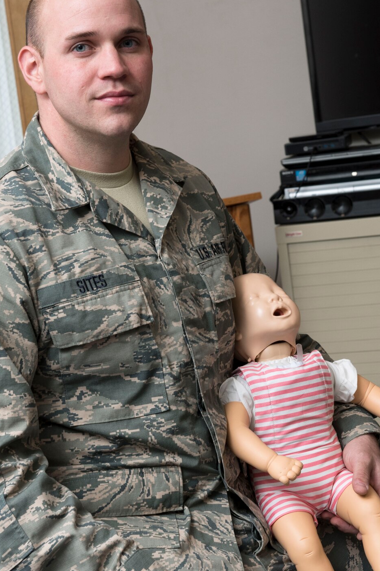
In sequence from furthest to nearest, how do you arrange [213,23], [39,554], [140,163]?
[213,23]
[140,163]
[39,554]

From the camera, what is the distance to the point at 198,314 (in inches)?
55.8

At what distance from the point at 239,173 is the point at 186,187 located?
1.73 m

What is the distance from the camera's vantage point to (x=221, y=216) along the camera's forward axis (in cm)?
164

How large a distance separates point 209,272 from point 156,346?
0.72ft

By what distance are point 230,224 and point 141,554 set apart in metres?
0.76

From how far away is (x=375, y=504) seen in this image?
136cm

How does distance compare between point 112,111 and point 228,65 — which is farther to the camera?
point 228,65

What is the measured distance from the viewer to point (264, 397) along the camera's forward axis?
1424 millimetres

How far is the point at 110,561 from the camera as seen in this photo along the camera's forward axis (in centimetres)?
113

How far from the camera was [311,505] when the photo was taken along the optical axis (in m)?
1.41

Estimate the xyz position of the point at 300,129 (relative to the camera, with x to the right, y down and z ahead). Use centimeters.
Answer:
(44, -62, 320)

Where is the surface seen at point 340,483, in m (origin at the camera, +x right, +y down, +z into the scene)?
(0.26, 0.35, 1.40)

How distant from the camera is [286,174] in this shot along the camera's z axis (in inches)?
105

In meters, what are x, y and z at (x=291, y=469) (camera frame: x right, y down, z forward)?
(0.16, 0.28, 1.23)

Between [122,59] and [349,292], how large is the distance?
1499mm

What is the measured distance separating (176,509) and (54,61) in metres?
0.77

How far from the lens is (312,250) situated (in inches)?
105

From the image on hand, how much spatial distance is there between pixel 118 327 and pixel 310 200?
1.48 m

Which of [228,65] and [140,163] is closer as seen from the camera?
[140,163]

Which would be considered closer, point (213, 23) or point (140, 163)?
point (140, 163)

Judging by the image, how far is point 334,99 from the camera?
2.95 meters

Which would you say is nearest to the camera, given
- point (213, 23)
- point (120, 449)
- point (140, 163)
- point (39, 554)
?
point (39, 554)
